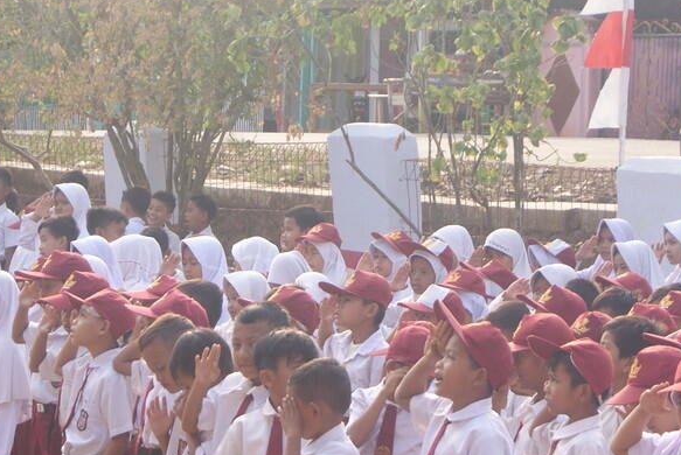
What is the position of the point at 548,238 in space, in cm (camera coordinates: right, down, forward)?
(168, 9, 1432)

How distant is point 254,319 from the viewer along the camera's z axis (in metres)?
6.20

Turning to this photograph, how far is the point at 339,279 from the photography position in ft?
33.0

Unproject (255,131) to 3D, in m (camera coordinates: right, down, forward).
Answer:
(-0.95, -1.07, 19.89)

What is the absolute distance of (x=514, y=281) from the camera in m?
8.62

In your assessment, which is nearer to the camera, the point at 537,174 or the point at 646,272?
the point at 646,272

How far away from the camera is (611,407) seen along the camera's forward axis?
568 centimetres

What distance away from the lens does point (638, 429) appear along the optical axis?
5.23 m

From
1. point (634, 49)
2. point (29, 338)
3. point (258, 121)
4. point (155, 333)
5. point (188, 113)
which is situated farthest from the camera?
point (634, 49)

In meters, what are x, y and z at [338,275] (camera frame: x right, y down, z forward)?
(-0.01, 0.28, 10.15)

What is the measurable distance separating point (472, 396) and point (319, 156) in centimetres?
1083

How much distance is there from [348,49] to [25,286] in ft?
18.8

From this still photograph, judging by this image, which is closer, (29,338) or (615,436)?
(615,436)

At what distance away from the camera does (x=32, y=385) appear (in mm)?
7624

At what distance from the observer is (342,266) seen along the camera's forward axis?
34.0 feet

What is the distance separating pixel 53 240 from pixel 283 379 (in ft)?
13.1

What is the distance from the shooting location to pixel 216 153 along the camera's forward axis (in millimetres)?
15091

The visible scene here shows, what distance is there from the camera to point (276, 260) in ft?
31.6

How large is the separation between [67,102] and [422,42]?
294cm

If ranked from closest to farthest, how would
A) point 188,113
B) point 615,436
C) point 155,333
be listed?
1. point 615,436
2. point 155,333
3. point 188,113

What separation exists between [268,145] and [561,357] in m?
11.3

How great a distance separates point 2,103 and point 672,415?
11039mm

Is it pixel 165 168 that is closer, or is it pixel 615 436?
pixel 615 436
